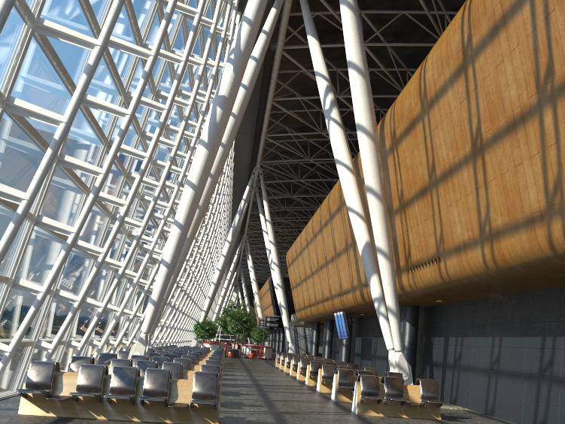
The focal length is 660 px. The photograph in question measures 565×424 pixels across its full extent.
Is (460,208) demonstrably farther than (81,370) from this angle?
Yes

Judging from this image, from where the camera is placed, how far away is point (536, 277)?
40.8 ft

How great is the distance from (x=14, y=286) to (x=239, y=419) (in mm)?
4542

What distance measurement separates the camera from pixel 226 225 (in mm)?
55267

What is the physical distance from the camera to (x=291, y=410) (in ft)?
46.1

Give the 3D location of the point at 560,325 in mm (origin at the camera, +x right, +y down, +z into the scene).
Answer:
(5672, 2307, 13264)

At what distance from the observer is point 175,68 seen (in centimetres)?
1936

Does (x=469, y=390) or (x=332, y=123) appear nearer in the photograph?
(x=469, y=390)

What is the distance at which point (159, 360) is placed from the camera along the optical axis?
1674 centimetres

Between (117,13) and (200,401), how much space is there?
5748mm

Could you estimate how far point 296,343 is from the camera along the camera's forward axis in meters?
60.2

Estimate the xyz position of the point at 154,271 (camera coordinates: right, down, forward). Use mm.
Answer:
(-4236, 1984, 21960)

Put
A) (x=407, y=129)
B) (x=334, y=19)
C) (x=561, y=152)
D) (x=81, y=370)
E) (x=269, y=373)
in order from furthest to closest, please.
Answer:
(x=334, y=19) → (x=269, y=373) → (x=407, y=129) → (x=81, y=370) → (x=561, y=152)

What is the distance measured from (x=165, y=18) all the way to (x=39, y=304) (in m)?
5.39

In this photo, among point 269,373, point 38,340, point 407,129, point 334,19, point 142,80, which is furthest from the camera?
point 334,19

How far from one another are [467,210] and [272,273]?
41.1 meters

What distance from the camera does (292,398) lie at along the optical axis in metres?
16.9

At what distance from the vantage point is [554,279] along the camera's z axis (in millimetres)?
12562

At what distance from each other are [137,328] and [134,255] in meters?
3.59

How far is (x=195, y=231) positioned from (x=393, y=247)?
20.1 feet

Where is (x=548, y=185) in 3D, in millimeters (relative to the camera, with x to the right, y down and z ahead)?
(4076, -399, 10302)

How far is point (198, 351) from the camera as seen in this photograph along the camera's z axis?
25.9m

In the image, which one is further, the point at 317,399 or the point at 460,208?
the point at 317,399
